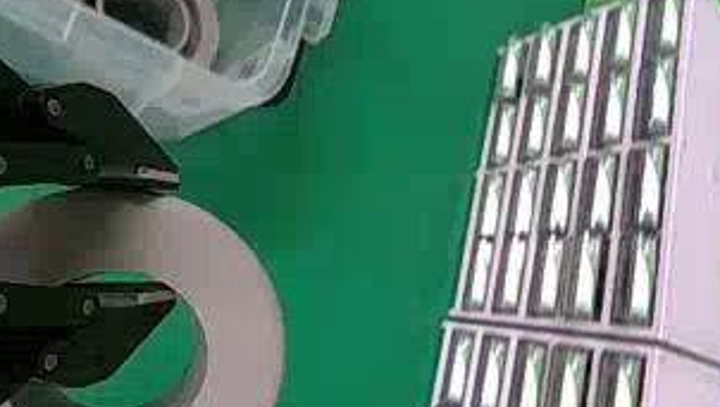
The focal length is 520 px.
<question>How far back is pixel (x=697, y=70) relative to pixel (x=175, y=36), as seen by the camera? (in mm) Just the number.</question>
<answer>67</answer>
<question>Measured from the camera, is pixel (x=29, y=13) farther than pixel (x=430, y=55)?</question>
<answer>no</answer>
<question>Would you say pixel (x=685, y=134) lies more than 200 mm from where the camera is?</question>
<answer>yes</answer>
<question>How far does pixel (x=640, y=267) lie from the point of view of this shot? (in mm) Just the number.</question>
<answer>388</answer>
<question>How far off is pixel (x=511, y=77) from whoever took this picture? (in mm) Just the number.</question>
<answer>578</answer>
<question>How distant is pixel (x=685, y=134) from pixel (x=29, y=13)? (in mm) Just the number.</question>
<answer>453</answer>
<question>How far would I have to move to get from pixel (x=430, y=55) to pixel (x=640, y=267) in a straight line? (in mm) Just the number.</question>
<answer>309</answer>
